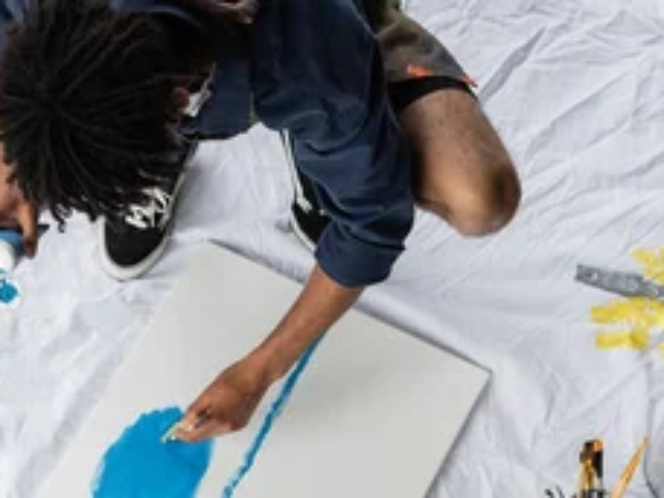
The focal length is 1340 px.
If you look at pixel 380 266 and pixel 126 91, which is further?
pixel 380 266

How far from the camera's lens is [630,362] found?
1.57m

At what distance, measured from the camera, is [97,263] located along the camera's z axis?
158 centimetres

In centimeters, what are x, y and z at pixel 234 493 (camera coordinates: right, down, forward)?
(-10, 26, 143)

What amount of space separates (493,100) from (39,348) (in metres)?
0.66

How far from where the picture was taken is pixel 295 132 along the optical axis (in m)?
1.18

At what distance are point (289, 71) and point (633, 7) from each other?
871 mm

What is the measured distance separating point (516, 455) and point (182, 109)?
0.68 metres

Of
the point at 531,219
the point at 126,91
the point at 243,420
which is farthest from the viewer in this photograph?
the point at 531,219

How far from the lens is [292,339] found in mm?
1347

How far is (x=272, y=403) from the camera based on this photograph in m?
1.47

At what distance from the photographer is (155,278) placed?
1578 millimetres

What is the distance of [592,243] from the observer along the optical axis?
165cm

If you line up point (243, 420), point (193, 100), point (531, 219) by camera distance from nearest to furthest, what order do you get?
point (193, 100)
point (243, 420)
point (531, 219)

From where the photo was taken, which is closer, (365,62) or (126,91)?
(126,91)

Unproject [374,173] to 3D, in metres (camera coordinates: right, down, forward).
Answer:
(0.04, -0.07, 1.20)

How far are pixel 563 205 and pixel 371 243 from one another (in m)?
0.50

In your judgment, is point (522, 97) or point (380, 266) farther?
point (522, 97)

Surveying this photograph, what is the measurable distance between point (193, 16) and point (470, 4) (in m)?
0.85

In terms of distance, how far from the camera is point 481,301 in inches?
63.0

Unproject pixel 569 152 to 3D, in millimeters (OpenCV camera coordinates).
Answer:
(289, -119, 1716)

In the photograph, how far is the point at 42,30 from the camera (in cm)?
92

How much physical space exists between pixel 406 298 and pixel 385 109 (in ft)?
1.41
